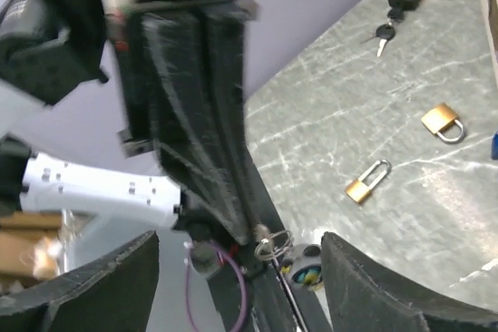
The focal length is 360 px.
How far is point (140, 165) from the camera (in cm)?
84.0
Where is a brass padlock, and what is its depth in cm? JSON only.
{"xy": [442, 117], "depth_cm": 48.0}
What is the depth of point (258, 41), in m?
0.70
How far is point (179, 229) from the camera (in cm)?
52.2
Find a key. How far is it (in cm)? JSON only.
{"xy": [385, 31], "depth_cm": 59.4}
